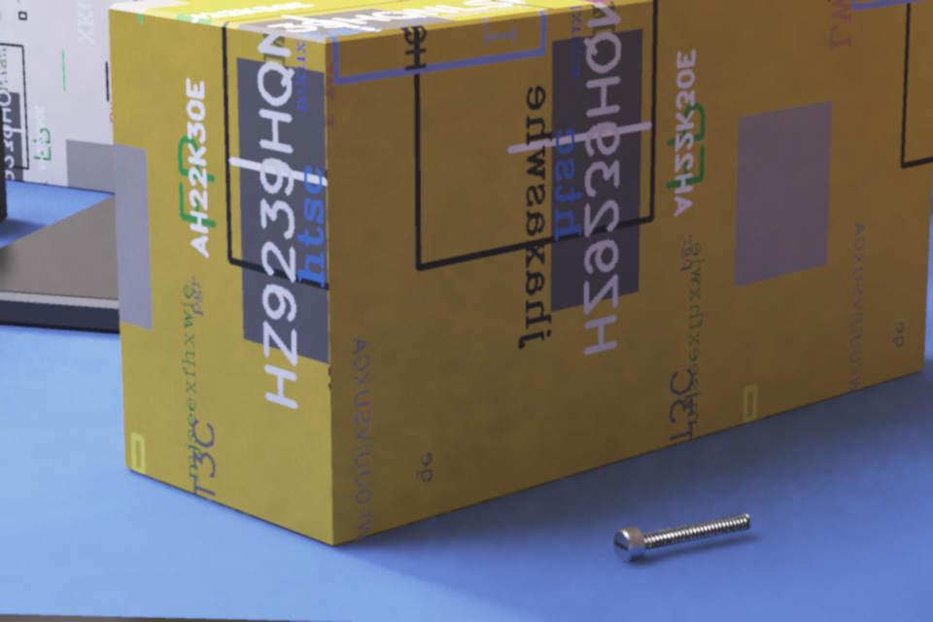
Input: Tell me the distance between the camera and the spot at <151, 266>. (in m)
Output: 0.468 m
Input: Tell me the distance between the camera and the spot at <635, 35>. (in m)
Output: 0.471 m
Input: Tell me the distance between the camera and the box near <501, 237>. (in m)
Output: 0.457 m
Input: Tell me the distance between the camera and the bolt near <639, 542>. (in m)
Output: 0.434 m
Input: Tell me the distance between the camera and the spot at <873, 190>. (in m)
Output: 0.528 m
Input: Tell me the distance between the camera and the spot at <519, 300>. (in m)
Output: 0.463 m
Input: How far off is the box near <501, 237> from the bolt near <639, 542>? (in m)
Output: 0.062 m
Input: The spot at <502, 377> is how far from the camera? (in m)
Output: 0.464 m
